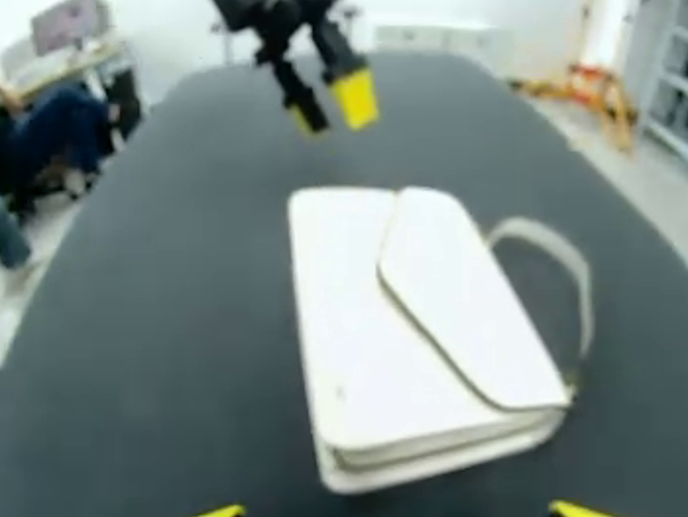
Q: how far away is point <598, 364> from the camera in this shot
(in centimeters) Digits only.
A: 25.6
Q: Based on this photo, what's the distance between point <203, 384> and point <673, 514> (centimeters)? Digits only.
A: 32.3
Q: Distance between point <598, 364> and point <69, 209> please
(in centimeters) Digits only.
A: 270.0
Q: Quick one: how much further out is point <69, 209> than point <407, 134> (centimeters)? Digits only.
A: 162.1
Q: distance point <643, 441> and point <407, 134>
(in centimeters) Digits only.
A: 45.5
Q: What is the depth value of point <203, 384> (centimeters)? Digits only.
A: 25.8
Q: Let me know the depth of point <250, 299>. (in centimeters) Digits only.
A: 31.7
